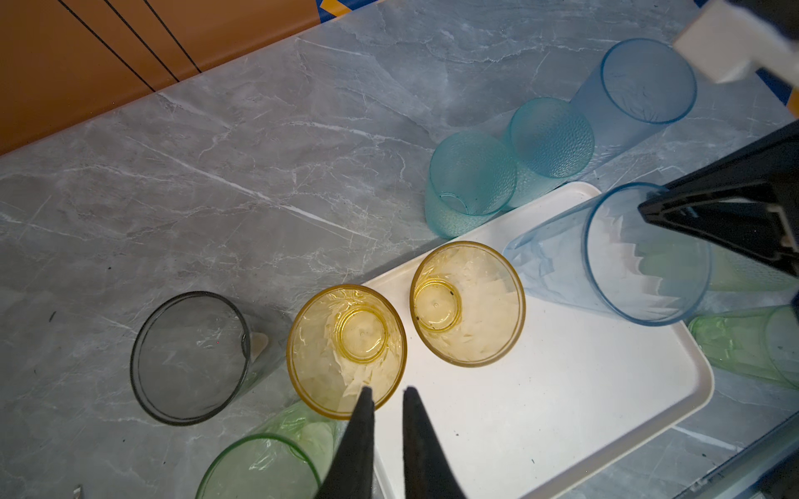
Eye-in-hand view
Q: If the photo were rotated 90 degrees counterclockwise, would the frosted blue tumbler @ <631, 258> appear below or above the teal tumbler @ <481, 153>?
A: above
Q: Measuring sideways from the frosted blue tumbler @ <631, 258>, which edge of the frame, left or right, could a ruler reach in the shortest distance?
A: right
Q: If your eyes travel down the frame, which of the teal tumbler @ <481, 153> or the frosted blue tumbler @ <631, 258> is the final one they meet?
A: the frosted blue tumbler
